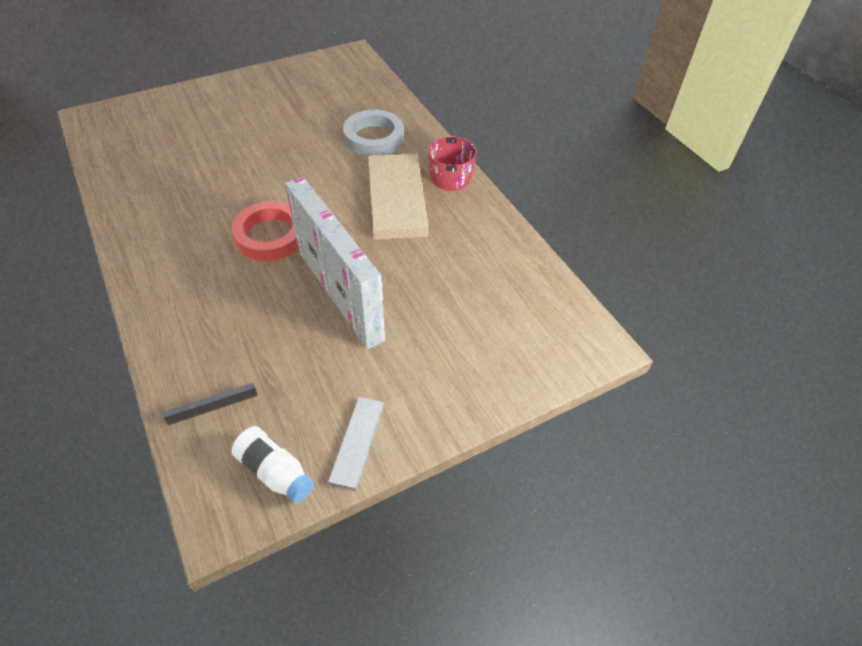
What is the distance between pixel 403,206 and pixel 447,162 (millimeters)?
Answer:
155 mm
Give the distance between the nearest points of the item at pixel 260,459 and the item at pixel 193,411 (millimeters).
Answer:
62 mm
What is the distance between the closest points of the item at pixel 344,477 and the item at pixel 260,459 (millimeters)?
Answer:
18 mm
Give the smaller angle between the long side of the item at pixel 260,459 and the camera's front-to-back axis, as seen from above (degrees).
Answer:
53°
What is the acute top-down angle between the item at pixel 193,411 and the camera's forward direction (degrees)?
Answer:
65°
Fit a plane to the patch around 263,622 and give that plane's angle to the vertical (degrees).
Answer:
90°
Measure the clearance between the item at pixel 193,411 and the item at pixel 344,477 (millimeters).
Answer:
128 mm
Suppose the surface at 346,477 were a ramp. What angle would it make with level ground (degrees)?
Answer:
1°
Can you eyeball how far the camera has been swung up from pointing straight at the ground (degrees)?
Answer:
38°
